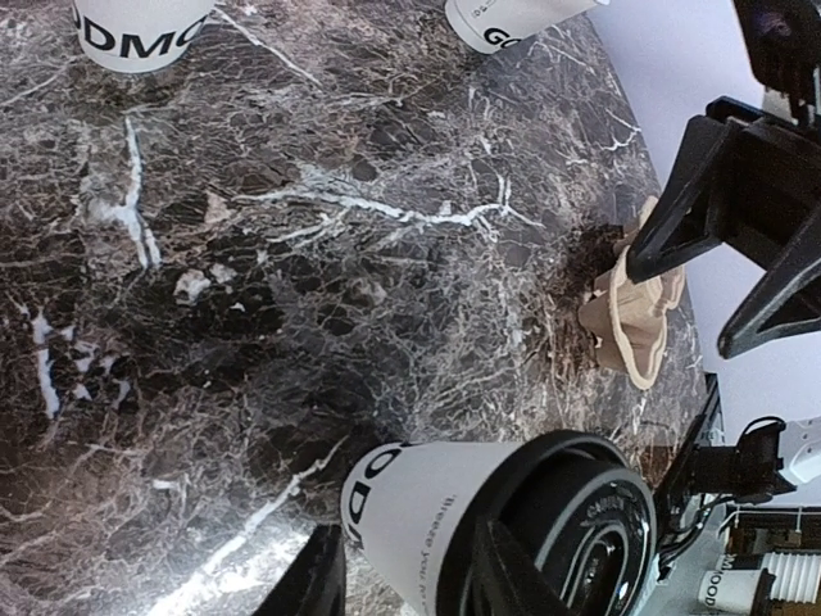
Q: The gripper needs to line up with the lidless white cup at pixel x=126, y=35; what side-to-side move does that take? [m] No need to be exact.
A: The arm's lateral step to align the jaws with the lidless white cup at pixel x=126, y=35 is 0.11 metres to the left.
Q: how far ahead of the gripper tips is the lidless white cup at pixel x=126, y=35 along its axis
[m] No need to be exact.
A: Measured along the approach axis, the fingertips are short of the lidless white cup at pixel x=126, y=35 by 0.10 metres.
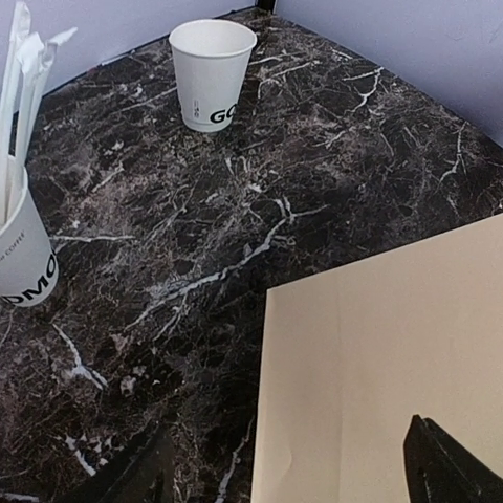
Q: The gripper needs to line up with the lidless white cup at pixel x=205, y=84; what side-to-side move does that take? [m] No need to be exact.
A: The arm's lateral step to align the jaws with the lidless white cup at pixel x=205, y=84 is 0.08 metres to the left.
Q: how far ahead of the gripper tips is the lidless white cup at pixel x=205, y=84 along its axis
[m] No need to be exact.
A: Measured along the approach axis, the fingertips are short of the lidless white cup at pixel x=205, y=84 by 0.31 metres.
